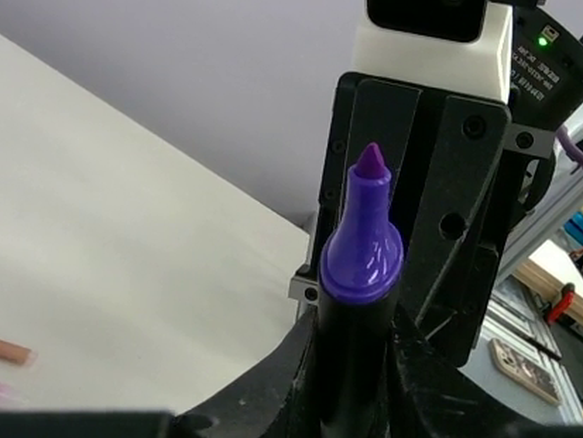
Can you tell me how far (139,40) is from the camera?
2.519 ft

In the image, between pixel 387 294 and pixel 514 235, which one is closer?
pixel 387 294

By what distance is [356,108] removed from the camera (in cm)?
18.7

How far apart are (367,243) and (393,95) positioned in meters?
0.096

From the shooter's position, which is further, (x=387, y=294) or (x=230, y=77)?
(x=230, y=77)

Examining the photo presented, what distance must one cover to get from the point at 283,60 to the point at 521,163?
0.602 metres

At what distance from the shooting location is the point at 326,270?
0.106 metres

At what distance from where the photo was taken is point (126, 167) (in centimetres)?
66.5

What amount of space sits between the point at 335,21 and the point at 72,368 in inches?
20.63

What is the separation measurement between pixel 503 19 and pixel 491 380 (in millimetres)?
715

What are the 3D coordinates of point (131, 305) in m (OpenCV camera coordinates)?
(-0.141, 0.078, 0.509)

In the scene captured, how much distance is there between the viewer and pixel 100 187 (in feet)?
2.006

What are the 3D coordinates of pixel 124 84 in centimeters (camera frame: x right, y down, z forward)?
(-22.5, -18.3, 79.7)

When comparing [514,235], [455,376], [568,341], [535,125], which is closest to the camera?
[455,376]

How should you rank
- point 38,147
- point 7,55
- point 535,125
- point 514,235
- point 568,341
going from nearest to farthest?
1. point 535,125
2. point 38,147
3. point 7,55
4. point 514,235
5. point 568,341

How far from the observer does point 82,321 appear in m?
0.466

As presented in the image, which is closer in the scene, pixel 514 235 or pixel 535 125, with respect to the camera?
pixel 535 125

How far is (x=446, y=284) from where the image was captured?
7.67 inches

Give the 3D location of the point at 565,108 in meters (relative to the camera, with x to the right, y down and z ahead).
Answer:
(0.125, -0.051, 0.242)

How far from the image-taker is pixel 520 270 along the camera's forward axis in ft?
3.679

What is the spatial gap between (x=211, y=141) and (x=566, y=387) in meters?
0.754

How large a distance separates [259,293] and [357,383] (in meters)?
0.516

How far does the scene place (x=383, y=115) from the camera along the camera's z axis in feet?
0.608
